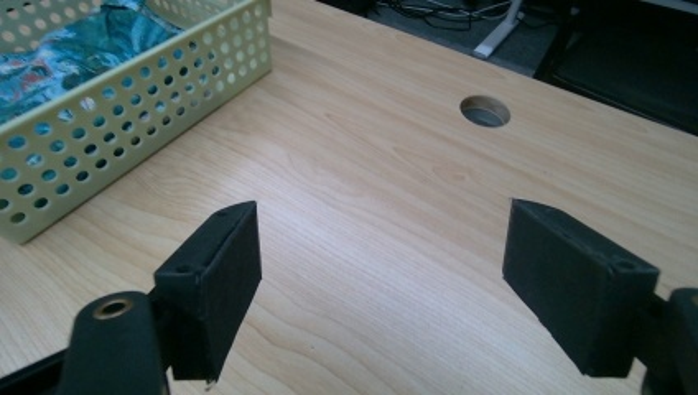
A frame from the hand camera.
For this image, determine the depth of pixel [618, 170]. 0.314 meters
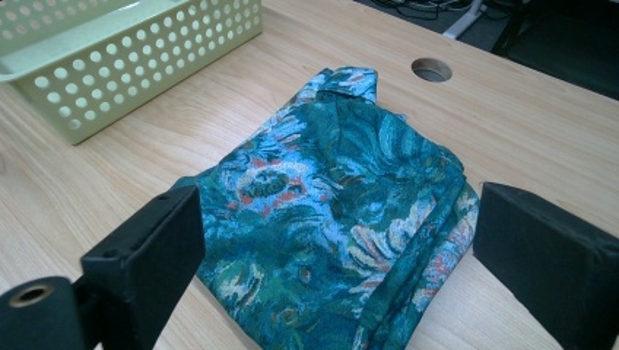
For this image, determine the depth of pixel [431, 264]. 0.216 meters
